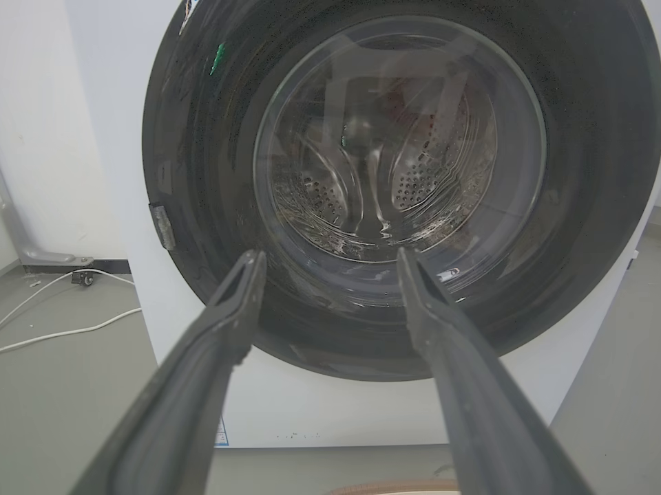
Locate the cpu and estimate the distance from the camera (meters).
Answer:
No cpu in view, so I can't say.
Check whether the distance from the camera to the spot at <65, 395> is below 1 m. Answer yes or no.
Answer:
yes
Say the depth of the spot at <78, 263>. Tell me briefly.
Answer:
About 1.036 m.
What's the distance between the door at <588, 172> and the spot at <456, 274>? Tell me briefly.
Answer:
Best guess: 0.179 m.
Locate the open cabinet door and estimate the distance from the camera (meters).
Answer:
I don't see any open cabinet door in this image.
